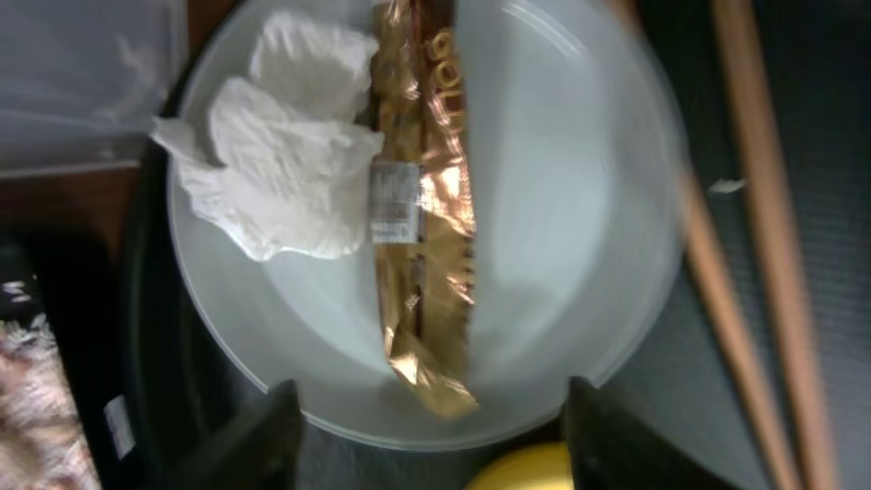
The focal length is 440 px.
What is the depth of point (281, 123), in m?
0.125
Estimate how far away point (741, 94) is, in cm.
16.3
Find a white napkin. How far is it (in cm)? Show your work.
Position in the image: (282, 198)
Edge pixels: (263, 32), (272, 257)
Span in pixels = sqrt((272 - 263)**2 + (257 - 32)**2) = 225 px
True span ~ 7.3 cm
Depth = focal length * true span / span in pixels = 440 * 7.3 / 225 = 14.3 cm
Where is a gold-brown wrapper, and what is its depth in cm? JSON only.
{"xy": [425, 267], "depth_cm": 16.7}
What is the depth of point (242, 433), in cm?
6.9
